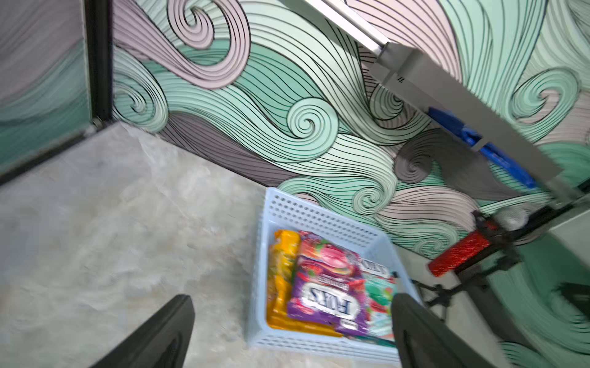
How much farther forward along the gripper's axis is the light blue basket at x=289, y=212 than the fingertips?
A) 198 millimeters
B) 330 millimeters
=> B) 330 millimeters
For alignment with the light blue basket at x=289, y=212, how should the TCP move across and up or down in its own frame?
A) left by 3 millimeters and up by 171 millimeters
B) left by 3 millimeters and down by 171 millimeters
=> B) left by 3 millimeters and down by 171 millimeters
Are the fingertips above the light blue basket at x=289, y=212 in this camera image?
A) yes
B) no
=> B) no
